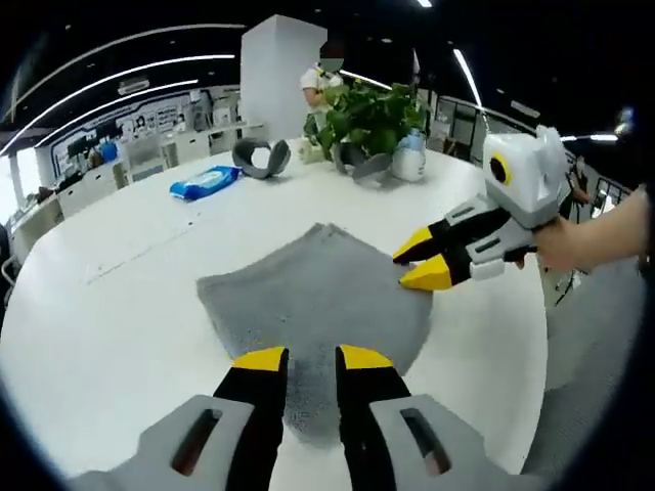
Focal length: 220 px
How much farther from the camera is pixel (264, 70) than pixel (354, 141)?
1746 millimeters
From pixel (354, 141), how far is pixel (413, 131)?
191 millimeters
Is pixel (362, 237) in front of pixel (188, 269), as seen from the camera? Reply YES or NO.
NO
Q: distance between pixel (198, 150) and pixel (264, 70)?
1614 millimeters
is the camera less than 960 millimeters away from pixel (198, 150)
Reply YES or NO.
NO
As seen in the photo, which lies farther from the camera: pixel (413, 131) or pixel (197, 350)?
pixel (413, 131)
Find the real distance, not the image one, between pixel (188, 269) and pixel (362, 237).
258 millimeters
